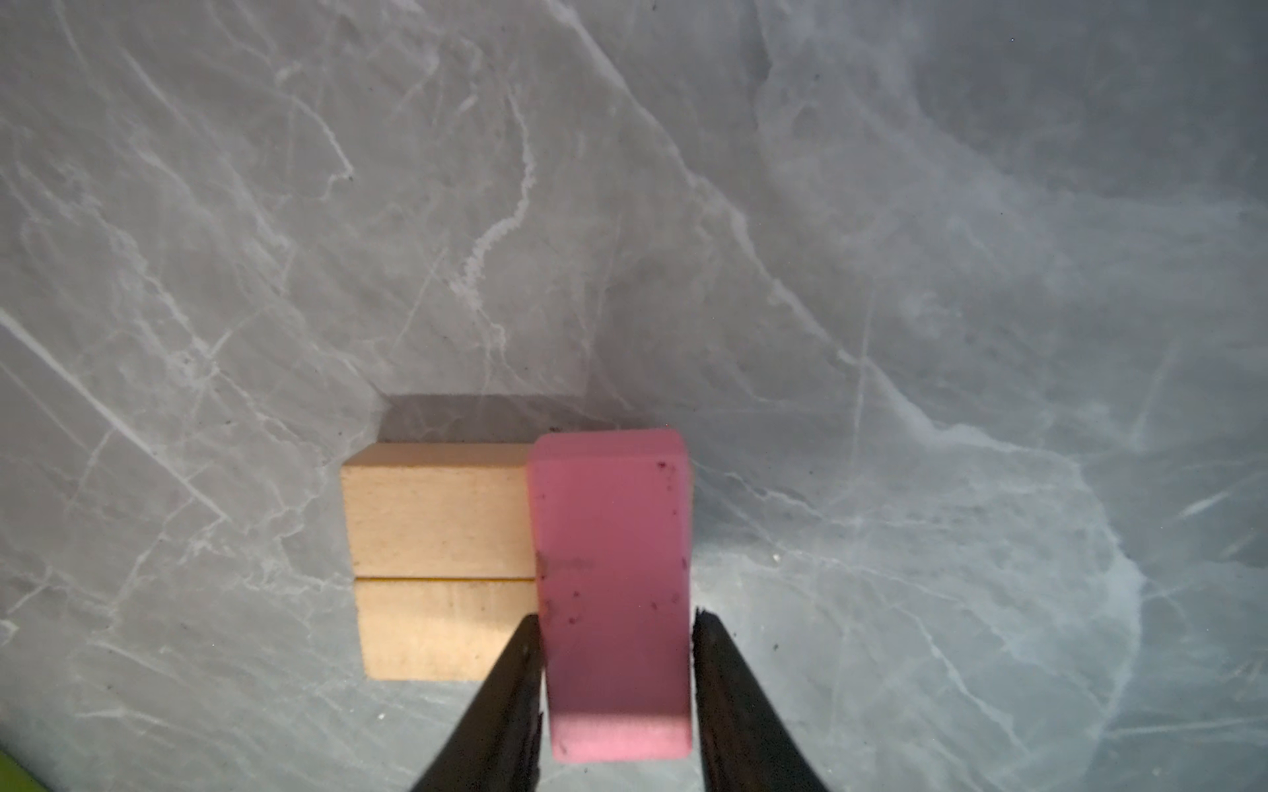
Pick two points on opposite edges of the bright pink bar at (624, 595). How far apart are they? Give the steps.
Physical size ≈ 2.8 cm
Edge pixels: (539, 599), (688, 592)
Size in pixels = sqrt((688 - 539)^2 + (599 - 592)^2) = 149 px
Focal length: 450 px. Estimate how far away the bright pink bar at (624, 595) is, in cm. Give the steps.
Depth = focal length * physical size / size in pixels = 450 * 2.8 / 149 = 8.5 cm
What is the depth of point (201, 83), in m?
0.09
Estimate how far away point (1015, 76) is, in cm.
9.2
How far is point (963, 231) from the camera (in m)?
0.10
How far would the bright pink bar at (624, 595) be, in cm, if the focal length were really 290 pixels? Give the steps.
Depth = focal length * physical size / size in pixels = 290 * 2.8 / 149 = 5.4 cm
